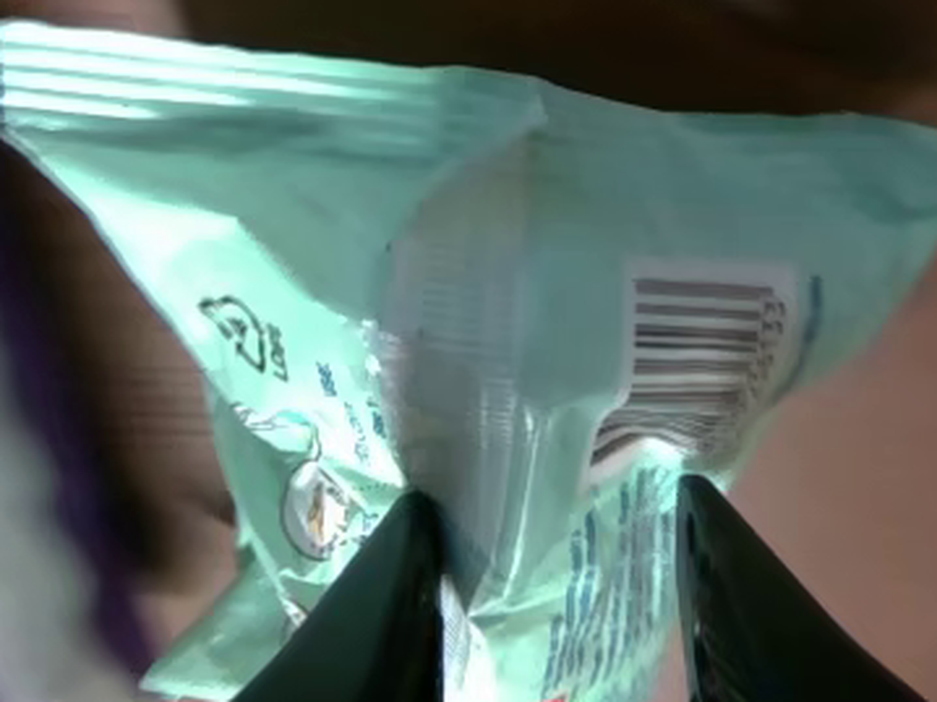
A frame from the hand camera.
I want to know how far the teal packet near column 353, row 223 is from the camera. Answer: About 8.3 cm from the camera.
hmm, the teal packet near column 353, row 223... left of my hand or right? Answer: Hmm, left.
